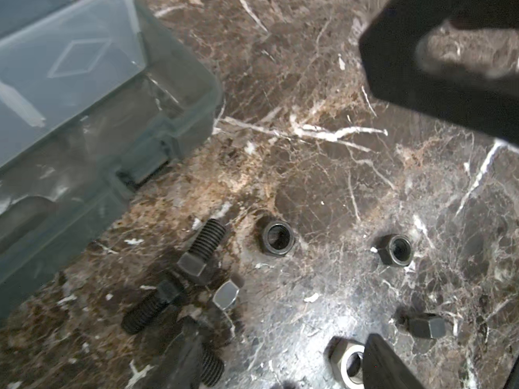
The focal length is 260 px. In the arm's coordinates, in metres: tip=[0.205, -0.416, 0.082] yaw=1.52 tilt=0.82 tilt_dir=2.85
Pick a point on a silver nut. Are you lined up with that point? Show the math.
Silver nut: pixel (349, 366)
Going straight down, the gripper lands at: (252, 326)
Gap right in the picture: about 0.061 m
Gap up in the picture: about -0.023 m
Picture right, in the arm's axes = (cos(yaw), sin(yaw)) = (cos(1.52), sin(1.52)) = (0.051, 0.999)
Picture up, in the arm's axes = (-sin(yaw), cos(yaw)) = (-0.999, 0.051)
Move = gap right * picture right + gap up * picture up = 0.061 * (0.051, 0.999) + (-0.023) * (-0.999, 0.051) = (0.026, 0.060) m
Goal = tip + move = (0.205, -0.416) + (0.026, 0.060) = (0.231, -0.356) m
Length of the move = sqrt(0.026^2 + 0.060^2) = 0.065 m
Lined up (within 0.02 m)? 0.065 >= 0.02, so no
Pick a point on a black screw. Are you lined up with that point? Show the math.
Black screw: pixel (211, 366)
Going straight down, the gripper lands at: (252, 326)
Gap right in the picture: about -0.023 m
Gap up in the picture: about -0.016 m
Picture right, in the arm's axes = (cos(yaw), sin(yaw)) = (cos(1.52), sin(1.52)) = (0.051, 0.999)
Picture up, in the arm's axes = (-sin(yaw), cos(yaw)) = (-0.999, 0.051)
Move = gap right * picture right + gap up * picture up = -0.023 * (0.051, 0.999) + (-0.016) * (-0.999, 0.051) = (0.015, -0.024) m
Goal = tip + move = (0.205, -0.416) + (0.015, -0.024) = (0.220, -0.440) m
Length of the move = sqrt(0.015^2 + (-0.024)^2) = 0.028 m
Lined up (within 0.02 m)? 0.028 >= 0.02, so no
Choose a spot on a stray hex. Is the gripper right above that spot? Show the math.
Stray hex: pixel (427, 327)
Going straight down, the gripper lands at: (252, 326)
Gap right in the picture: about 0.108 m
Gap up in the picture: about -0.002 m
Picture right, in the arm's axes = (cos(yaw), sin(yaw)) = (cos(1.52), sin(1.52)) = (0.051, 0.999)
Picture up, in the arm's axes = (-sin(yaw), cos(yaw)) = (-0.999, 0.051)
Move = gap right * picture right + gap up * picture up = 0.108 * (0.051, 0.999) + (-0.002) * (-0.999, 0.051) = (0.008, 0.108) m
Goal = tip + move = (0.205, -0.416) + (0.008, 0.108) = (0.213, -0.308) m
Length of the move = sqrt(0.008^2 + 0.108^2) = 0.108 m
Lined up (within 0.02 m)? 0.108 >= 0.02, so no
